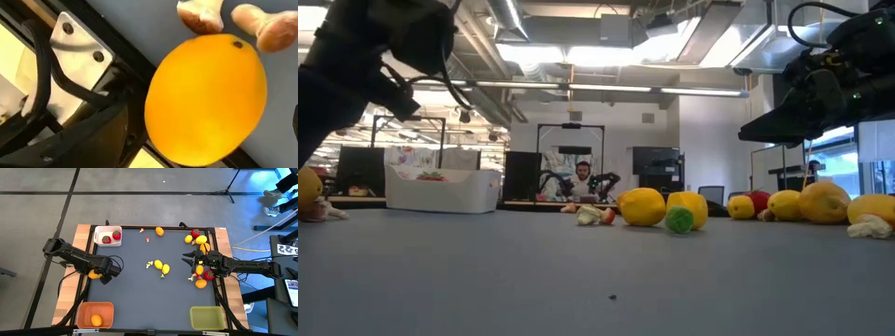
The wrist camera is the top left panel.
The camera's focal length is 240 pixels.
1. Need to know how much deeper the point at (23, 18) is than the black frame rail at (100, 24). I need it in meters. Answer in JSON.
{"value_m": 0.033}
2. What depth would a depth sensor at the camera report for the point at (89, 21) (meters)? Answer in JSON.
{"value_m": 0.198}
3. closer one? the point at (123, 64) / the point at (210, 84)
Answer in JSON.
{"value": "point at (210, 84)"}
4. Which lies at the greater depth: the point at (200, 91) or the point at (89, 95)? Answer in JSON.
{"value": "point at (89, 95)"}
5. Quick one: depth of the orange citrus at (207, 99) (meters)? Answer in JSON.
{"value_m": 0.115}
6. Can you tell how far the point at (191, 93) is from the camera (meters)? Answer in JSON.
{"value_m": 0.117}
7. Estimate how far the orange citrus at (207, 99) lies from the black frame rail at (100, 24) in the physical scene. I need it in meters. Answer in JSON.
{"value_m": 0.123}
8. Please give distance of the point at (200, 91) from the point at (89, 21). I need it in meters. Answer in JSON.
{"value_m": 0.122}
